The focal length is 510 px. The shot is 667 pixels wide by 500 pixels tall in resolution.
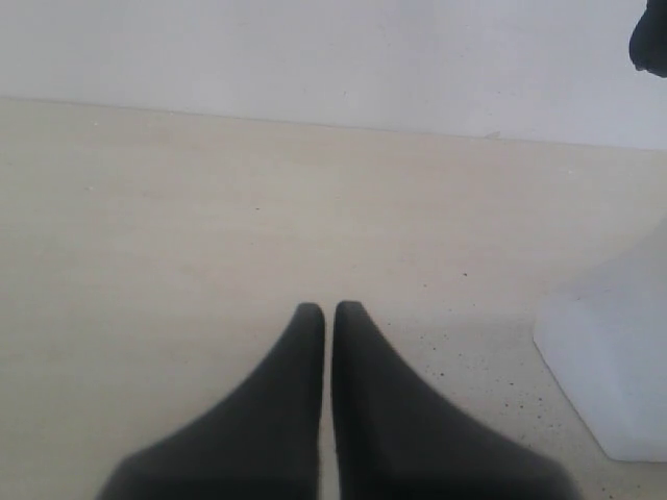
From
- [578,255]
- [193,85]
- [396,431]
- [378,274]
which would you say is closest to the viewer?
[396,431]

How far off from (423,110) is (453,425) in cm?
65.8

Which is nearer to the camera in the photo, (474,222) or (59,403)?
(59,403)

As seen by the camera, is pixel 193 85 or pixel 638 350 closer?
pixel 638 350

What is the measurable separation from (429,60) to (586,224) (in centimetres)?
27.3

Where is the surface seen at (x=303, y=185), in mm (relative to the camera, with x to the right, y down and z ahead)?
(-30, -44, 545)

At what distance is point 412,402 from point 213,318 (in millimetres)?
315

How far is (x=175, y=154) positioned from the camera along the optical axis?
0.565 meters

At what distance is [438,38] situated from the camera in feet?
2.084

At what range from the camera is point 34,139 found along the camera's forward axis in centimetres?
55.2

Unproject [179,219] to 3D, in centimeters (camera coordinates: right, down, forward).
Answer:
(-13.8, -0.7, 46.6)

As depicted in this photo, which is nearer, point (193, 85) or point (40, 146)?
point (40, 146)

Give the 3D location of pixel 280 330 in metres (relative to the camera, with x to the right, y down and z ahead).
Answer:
(-0.037, 0.075, 0.370)

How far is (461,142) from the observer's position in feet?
2.304

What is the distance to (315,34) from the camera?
2.026 feet

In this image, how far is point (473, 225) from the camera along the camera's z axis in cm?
52.5

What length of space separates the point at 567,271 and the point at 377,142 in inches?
11.35

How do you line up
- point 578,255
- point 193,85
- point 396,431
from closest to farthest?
point 396,431, point 578,255, point 193,85

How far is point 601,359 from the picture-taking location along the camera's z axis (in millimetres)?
318

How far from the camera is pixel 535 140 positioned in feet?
2.409

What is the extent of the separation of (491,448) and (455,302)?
37.2 centimetres

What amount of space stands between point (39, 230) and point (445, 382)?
343 millimetres

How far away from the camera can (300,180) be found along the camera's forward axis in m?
0.555
